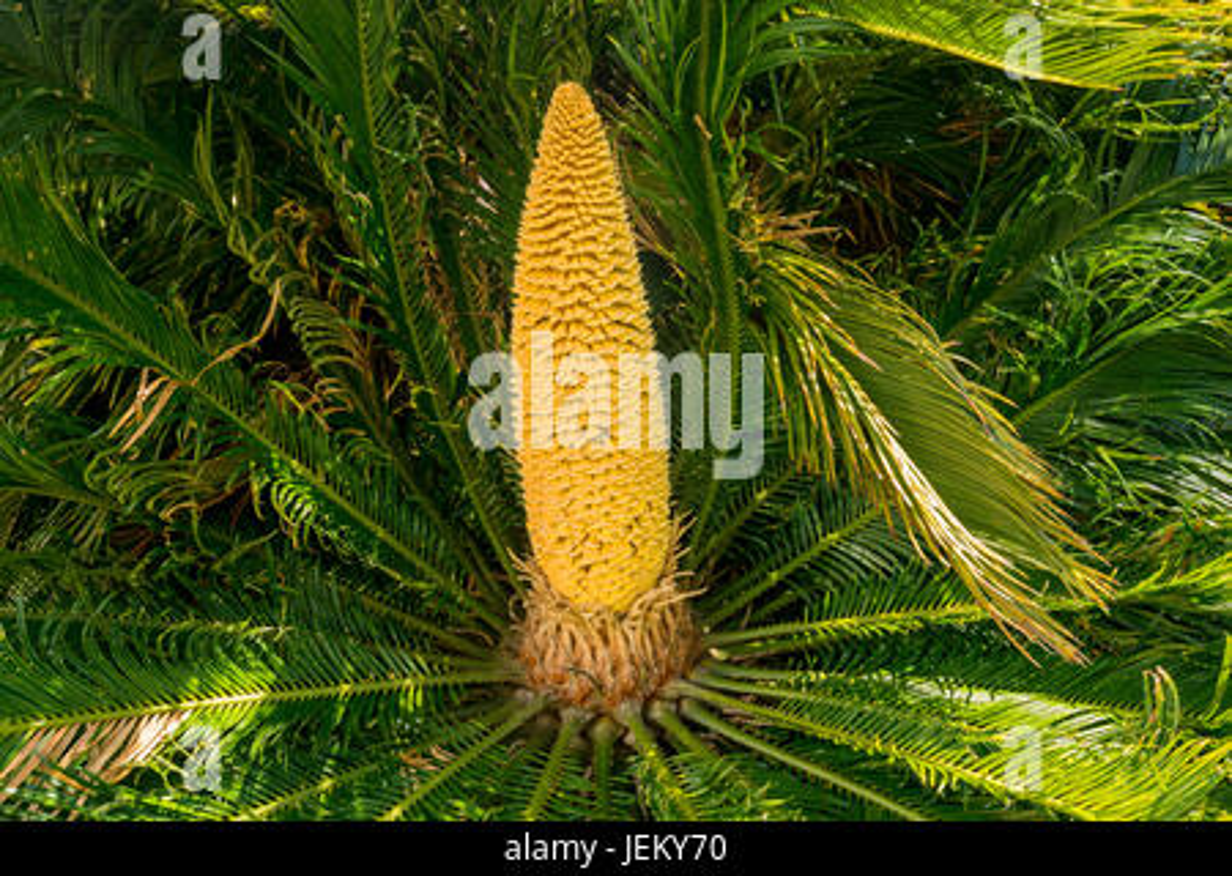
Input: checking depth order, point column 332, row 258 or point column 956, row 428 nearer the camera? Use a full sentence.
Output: Looking at point column 332, row 258 and point column 956, row 428, the camera sits closer to point column 956, row 428.
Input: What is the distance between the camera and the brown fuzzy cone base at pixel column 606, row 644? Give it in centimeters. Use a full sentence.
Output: The brown fuzzy cone base at pixel column 606, row 644 is at a depth of 136 cm.
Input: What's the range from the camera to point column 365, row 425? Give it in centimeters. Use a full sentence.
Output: From the lens, point column 365, row 425 is about 143 cm away.
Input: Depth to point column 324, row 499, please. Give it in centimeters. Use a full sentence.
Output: In camera coordinates, point column 324, row 499 has a depth of 133 cm.
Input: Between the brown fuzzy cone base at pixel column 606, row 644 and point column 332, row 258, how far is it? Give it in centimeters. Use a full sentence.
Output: A string stretched from point column 332, row 258 to the brown fuzzy cone base at pixel column 606, row 644 would measure 47 cm.
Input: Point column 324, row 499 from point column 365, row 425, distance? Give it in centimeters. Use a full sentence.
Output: The Euclidean distance from point column 324, row 499 to point column 365, row 425 measures 12 cm.
